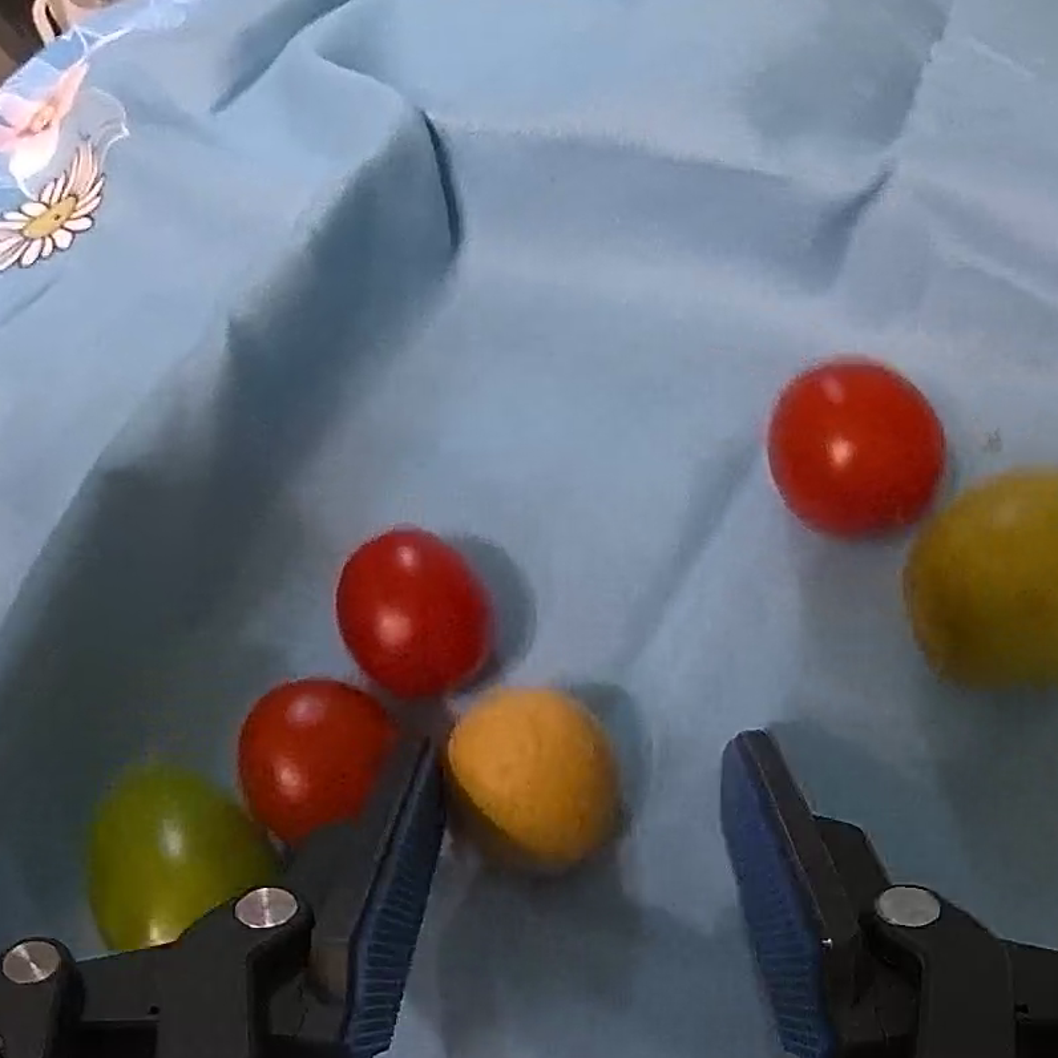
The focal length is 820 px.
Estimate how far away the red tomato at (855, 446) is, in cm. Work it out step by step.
True span ≈ 2.9 cm
Edge pixels: (839, 361), (871, 532)
Span in the image = √((871 − 839)² + (532 − 361)²) = 174 px
Distance from the camera = focal length × true span / span in the image = 820 × 2.9 / 174 = 13.7 cm
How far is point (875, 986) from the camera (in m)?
0.069
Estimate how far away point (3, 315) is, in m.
0.209
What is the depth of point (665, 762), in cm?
12.8
